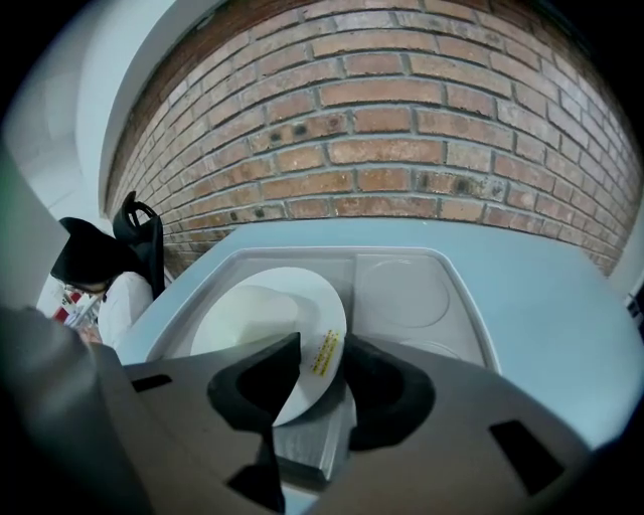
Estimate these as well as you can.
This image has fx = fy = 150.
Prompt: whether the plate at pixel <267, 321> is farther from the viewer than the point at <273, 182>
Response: no

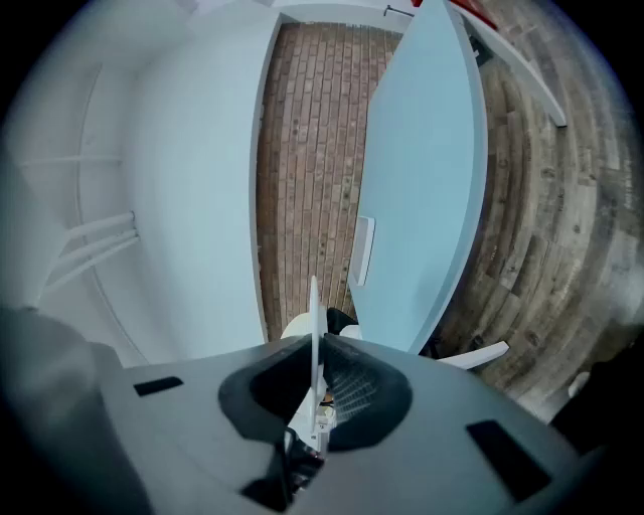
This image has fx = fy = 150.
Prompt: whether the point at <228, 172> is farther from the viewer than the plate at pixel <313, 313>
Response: yes

